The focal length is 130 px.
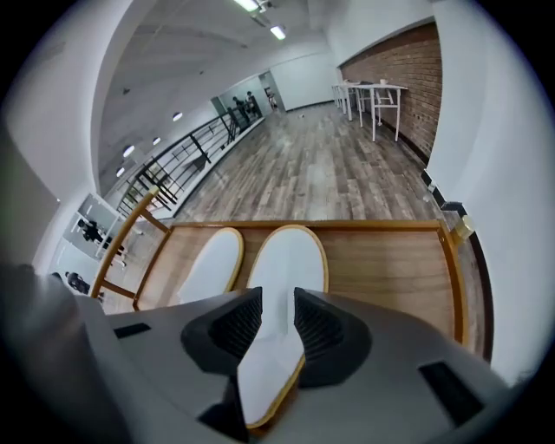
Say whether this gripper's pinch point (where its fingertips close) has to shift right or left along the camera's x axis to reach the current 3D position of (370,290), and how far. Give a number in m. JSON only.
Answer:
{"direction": "right", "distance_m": 0.118}

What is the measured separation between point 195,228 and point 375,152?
6.377 ft

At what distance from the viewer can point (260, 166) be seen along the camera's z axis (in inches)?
76.47

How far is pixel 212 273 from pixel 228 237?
74 mm

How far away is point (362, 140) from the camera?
1481 mm

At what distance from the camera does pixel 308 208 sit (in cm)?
111.8

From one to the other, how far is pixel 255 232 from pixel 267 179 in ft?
5.02

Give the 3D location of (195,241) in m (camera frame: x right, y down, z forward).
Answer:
(-0.194, 0.037, 0.289)

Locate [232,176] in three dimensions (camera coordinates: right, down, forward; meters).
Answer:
(-0.736, -0.859, 2.118)

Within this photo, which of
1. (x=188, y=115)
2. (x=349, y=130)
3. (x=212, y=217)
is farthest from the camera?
(x=188, y=115)

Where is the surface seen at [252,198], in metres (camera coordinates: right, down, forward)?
(-0.267, -0.330, 1.500)

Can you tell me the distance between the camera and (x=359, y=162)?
1.24 metres

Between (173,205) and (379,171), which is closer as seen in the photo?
(379,171)

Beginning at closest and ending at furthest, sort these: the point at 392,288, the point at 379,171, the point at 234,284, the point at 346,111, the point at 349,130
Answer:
the point at 392,288
the point at 234,284
the point at 379,171
the point at 349,130
the point at 346,111

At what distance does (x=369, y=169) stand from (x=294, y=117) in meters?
3.79

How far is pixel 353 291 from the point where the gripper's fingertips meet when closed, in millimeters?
105

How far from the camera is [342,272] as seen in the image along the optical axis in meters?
0.15

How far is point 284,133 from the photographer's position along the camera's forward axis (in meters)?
2.66

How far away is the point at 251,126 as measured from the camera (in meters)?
4.42

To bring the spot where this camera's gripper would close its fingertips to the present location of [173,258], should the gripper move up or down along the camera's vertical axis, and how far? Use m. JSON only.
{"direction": "down", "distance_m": 0.031}

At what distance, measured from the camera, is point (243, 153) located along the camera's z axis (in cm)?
270.7

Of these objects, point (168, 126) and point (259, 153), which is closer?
point (259, 153)

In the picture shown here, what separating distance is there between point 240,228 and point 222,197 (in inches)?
69.28

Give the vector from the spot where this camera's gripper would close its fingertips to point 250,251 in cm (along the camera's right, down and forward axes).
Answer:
(-3.6, -1.0, 10.8)

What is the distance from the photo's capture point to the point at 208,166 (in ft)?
9.44

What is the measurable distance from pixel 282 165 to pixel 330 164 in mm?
666

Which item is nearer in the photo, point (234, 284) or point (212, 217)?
point (234, 284)
